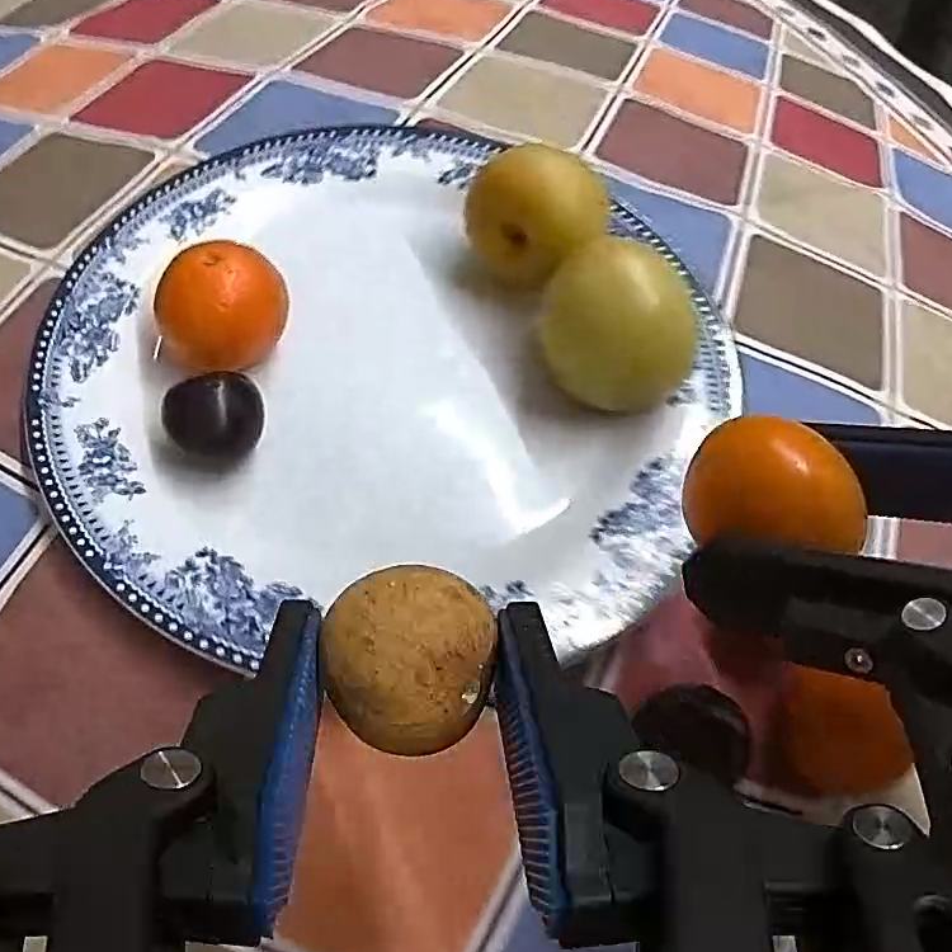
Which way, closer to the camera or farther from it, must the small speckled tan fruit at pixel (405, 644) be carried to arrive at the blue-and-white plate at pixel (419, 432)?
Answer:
Farther.
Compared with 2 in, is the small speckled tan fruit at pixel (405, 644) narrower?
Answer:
Yes.
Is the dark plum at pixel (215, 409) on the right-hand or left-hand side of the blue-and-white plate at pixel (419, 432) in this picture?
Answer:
Left.
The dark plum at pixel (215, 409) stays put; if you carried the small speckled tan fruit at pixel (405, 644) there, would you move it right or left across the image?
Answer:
Left.
